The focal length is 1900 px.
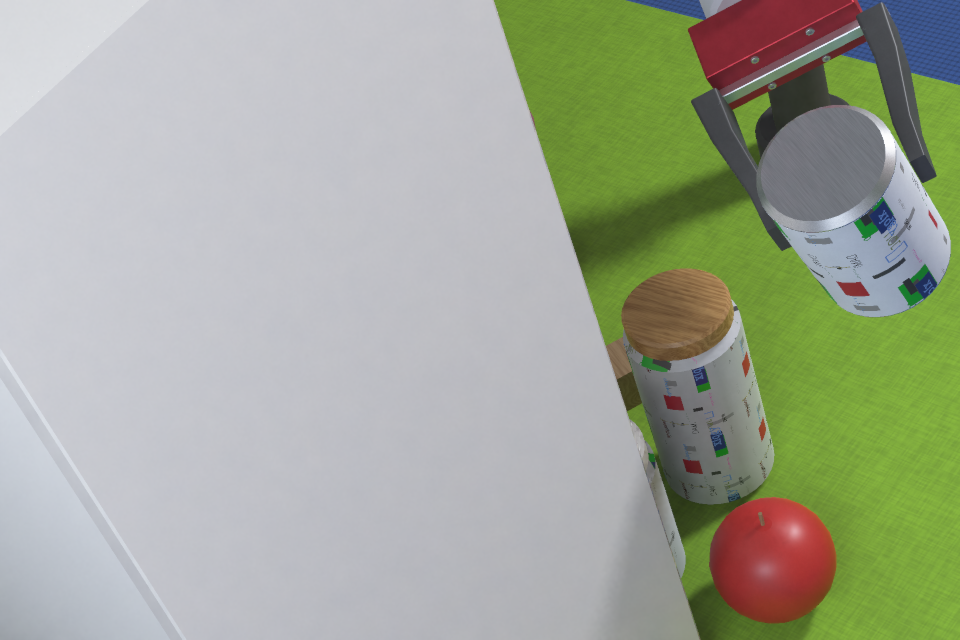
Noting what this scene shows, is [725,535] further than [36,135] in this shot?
Yes

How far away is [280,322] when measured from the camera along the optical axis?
0.743m

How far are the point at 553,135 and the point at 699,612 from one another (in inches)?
19.74

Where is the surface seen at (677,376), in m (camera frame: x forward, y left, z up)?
(1.139, -0.119, -0.034)

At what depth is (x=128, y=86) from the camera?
649 millimetres

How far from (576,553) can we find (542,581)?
29 millimetres

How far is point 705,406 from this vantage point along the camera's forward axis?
1157 millimetres

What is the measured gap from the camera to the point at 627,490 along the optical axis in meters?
0.994

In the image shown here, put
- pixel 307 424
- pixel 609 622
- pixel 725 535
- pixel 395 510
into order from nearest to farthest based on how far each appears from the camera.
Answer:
pixel 307 424
pixel 395 510
pixel 609 622
pixel 725 535

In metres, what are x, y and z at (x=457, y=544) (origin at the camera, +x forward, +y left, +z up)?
(0.882, 0.010, -0.104)

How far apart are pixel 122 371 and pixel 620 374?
2.116 feet

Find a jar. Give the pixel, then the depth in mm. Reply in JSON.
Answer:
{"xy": [697, 385], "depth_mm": 1144}

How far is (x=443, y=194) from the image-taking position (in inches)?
31.63

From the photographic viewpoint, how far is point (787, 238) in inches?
38.92

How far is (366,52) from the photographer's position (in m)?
0.741

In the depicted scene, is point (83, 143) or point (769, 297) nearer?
point (83, 143)

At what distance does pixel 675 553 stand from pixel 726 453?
0.071 metres

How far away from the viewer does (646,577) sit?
103.5 centimetres
